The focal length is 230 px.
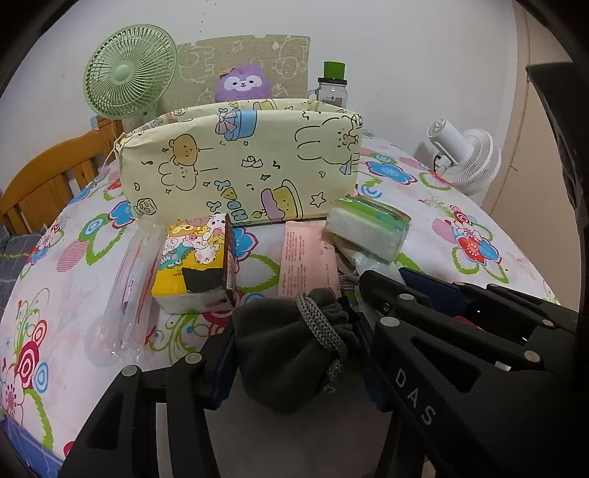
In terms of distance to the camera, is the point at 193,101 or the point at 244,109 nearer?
the point at 244,109

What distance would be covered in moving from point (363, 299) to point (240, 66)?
2.101ft

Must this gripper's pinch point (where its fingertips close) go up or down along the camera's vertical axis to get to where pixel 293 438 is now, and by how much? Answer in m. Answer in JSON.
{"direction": "down", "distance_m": 0.052}

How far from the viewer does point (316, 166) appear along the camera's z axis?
0.537ft

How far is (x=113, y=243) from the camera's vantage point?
0.584ft

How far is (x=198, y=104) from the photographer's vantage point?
48.3 centimetres

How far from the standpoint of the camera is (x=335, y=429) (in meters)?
0.086

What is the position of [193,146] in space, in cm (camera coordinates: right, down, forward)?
(-7.1, -7.6, 13.1)

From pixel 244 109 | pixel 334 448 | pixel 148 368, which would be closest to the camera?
pixel 334 448

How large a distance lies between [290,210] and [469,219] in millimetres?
236

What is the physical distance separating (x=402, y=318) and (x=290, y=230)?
12.1 centimetres

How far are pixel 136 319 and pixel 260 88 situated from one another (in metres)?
0.541

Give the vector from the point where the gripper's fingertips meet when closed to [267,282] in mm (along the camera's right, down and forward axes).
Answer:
(-20, -17, 22)

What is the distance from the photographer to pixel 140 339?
10.2 cm

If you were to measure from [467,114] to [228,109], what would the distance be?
996 mm

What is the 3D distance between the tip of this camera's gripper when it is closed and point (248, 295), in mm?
36

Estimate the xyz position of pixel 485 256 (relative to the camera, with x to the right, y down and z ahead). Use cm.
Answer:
(20.1, 0.0, 18.0)

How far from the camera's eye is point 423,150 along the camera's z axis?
72.3cm

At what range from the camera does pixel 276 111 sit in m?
0.131

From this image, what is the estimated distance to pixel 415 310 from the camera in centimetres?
7.6

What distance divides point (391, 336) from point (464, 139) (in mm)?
811

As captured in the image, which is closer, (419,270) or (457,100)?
(419,270)

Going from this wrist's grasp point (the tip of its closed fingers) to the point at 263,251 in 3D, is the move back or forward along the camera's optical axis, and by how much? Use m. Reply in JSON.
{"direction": "forward", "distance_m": 0.044}

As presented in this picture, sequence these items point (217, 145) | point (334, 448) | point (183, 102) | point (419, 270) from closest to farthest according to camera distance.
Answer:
point (334, 448) < point (217, 145) < point (419, 270) < point (183, 102)

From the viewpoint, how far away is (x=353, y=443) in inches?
3.11

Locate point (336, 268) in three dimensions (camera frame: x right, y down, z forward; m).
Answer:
(0.027, 0.008, 0.152)

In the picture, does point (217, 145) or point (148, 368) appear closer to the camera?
point (148, 368)
